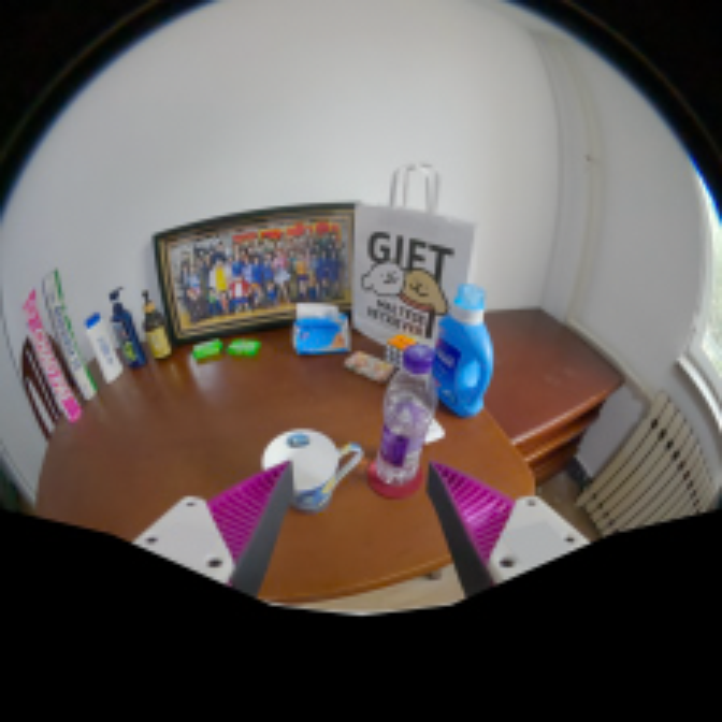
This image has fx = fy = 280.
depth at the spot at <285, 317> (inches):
31
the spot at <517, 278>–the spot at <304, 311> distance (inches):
36
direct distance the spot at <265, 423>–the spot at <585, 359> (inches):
42
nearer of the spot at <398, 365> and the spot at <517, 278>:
spot at <398, 365>
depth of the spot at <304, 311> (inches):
26
